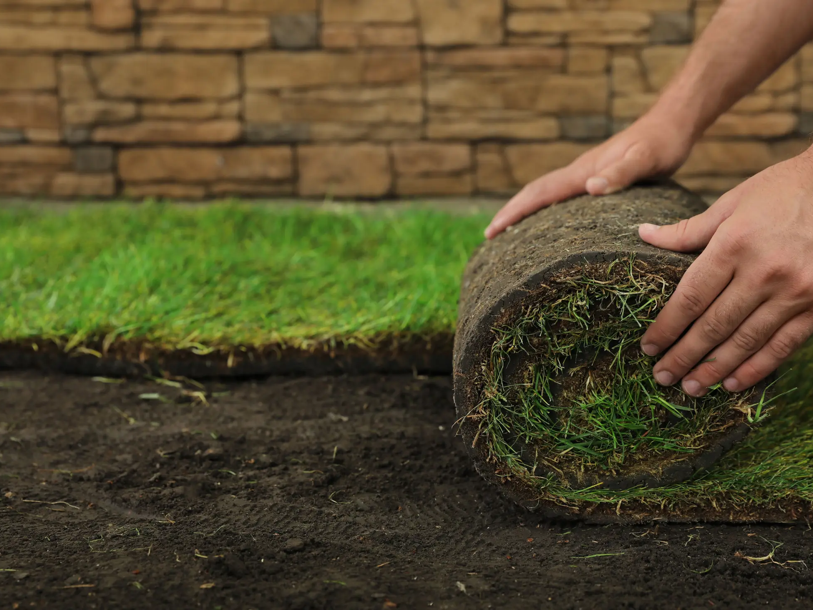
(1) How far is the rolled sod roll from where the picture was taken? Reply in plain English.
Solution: The rolled sod roll has a depth from the camera of 0.95 m.
